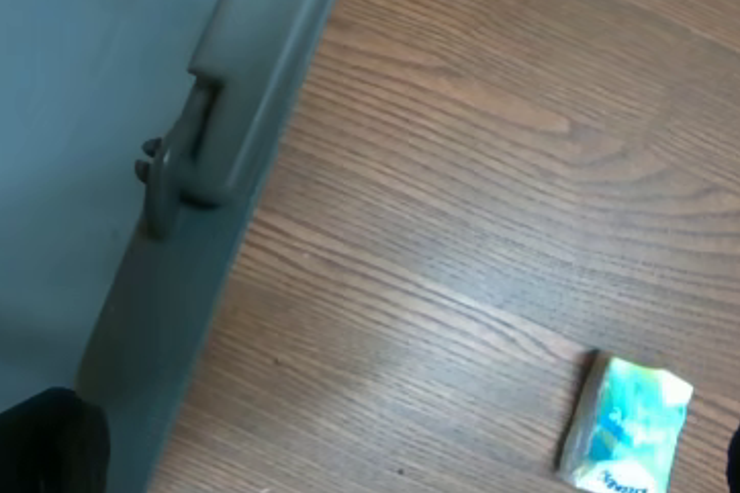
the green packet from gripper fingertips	29.5 cm.
